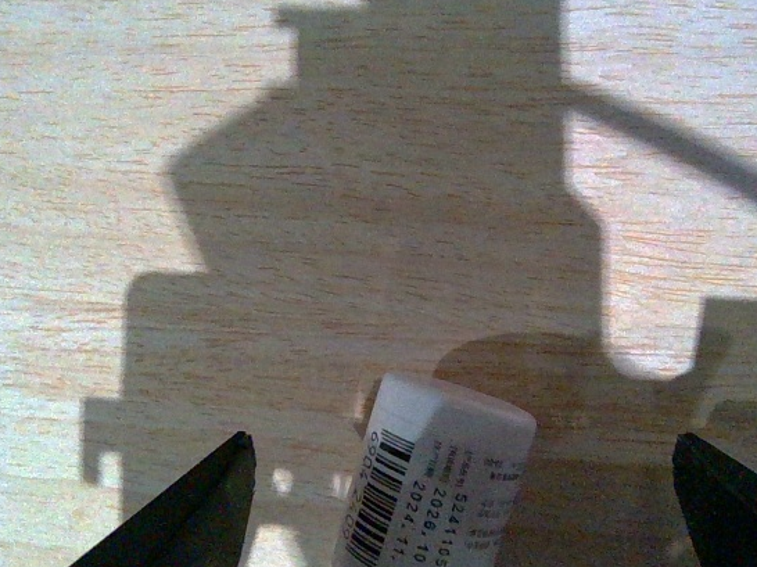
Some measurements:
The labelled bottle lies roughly 0.014 m from the fingertips.
